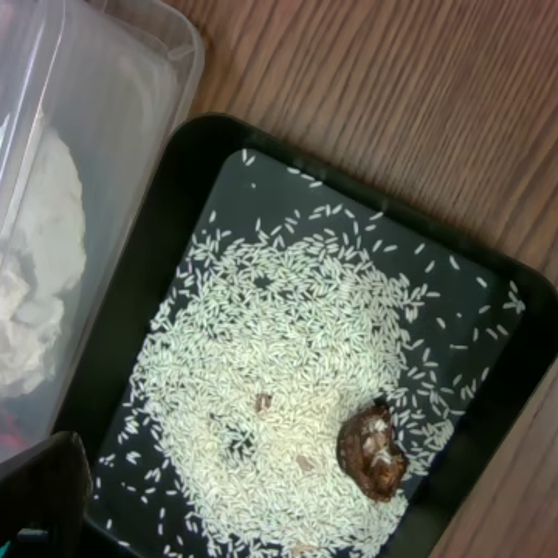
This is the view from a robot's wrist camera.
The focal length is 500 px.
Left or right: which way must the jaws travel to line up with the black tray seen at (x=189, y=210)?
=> left
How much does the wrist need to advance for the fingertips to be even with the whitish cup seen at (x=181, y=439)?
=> This photo doesn't show any whitish cup.
